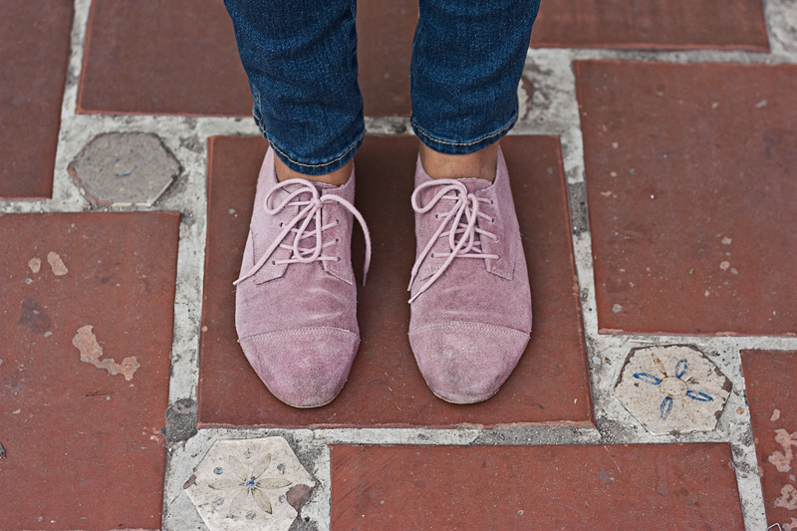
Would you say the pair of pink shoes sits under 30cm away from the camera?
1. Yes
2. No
2
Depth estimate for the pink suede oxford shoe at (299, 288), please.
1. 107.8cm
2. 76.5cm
2
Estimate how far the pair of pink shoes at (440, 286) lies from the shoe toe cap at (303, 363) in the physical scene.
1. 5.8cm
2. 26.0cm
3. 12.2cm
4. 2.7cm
3
